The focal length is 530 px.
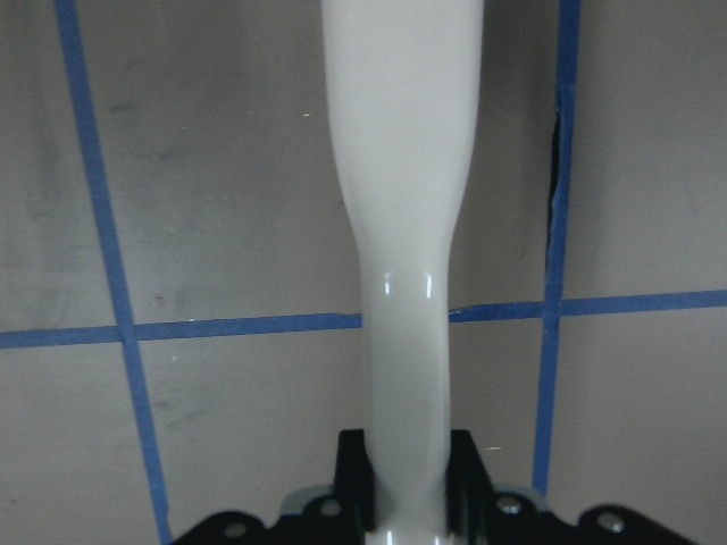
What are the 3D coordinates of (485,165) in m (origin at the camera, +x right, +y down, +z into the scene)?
(0.059, -0.053, 0.267)

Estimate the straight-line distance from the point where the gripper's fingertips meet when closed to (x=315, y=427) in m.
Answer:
0.17

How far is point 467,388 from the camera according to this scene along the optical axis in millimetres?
308

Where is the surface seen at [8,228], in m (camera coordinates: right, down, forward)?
(-0.190, -0.021, 0.274)

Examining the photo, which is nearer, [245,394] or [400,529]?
[400,529]

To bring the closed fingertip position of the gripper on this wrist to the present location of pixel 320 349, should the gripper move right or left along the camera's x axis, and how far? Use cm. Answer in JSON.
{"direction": "left", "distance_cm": 3.9}

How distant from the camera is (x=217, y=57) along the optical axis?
251 mm

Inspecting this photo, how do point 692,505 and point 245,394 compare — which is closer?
point 245,394

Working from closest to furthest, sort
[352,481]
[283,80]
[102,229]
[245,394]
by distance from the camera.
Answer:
1. [352,481]
2. [283,80]
3. [102,229]
4. [245,394]

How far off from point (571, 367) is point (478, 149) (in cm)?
13.9

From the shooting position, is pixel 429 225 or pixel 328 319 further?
pixel 328 319

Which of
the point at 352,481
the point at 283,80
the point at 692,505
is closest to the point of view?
the point at 352,481

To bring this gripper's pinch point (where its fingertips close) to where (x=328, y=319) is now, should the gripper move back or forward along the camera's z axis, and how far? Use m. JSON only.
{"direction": "forward", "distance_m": 0.134}

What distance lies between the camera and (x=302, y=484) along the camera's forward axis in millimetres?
327

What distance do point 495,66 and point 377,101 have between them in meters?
0.14

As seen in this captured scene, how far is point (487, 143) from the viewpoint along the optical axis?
264mm

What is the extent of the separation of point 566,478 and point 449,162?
0.883ft

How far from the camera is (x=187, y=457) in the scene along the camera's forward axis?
0.32m

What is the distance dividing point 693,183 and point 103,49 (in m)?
0.30

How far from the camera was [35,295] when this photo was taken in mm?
286

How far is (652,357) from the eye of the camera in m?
0.30

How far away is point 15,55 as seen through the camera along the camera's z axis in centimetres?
24.9

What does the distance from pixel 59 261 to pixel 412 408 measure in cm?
23.0

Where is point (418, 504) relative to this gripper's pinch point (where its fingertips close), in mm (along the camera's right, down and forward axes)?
(2, 3, -19)

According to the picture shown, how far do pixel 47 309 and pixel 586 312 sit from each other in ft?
0.98

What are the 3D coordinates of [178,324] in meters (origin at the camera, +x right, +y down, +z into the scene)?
(-0.107, 0.031, 0.293)

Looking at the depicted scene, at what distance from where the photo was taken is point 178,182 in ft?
0.88
